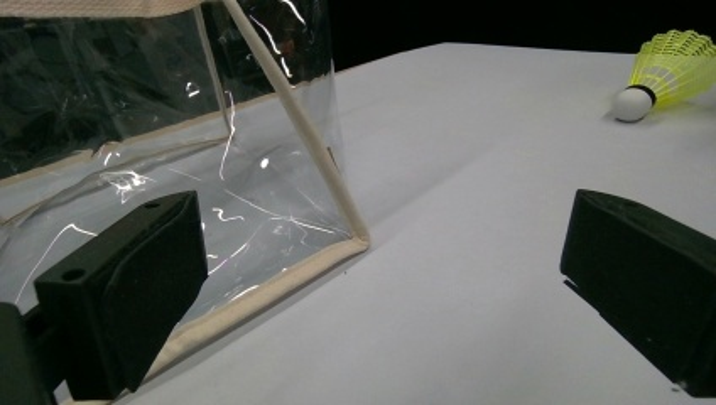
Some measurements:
Query: Please report how much more distance separates the camera from point (586, 73) than from point (684, 147).
Result: Around 17.1 cm deeper.
Query: Distance of the shuttlecock at pixel (667, 76) from the lens?
Result: 30.6 cm or so.
Query: Tell me the distance from the viewpoint to point (532, 172).
Result: Approximately 26.4 cm.
Query: please estimate depth for point (127, 223)
Result: 7.3 cm.
Query: need distance point (532, 172) to the shuttlecock at pixel (667, 76)
Result: Best guess: 16.4 cm.
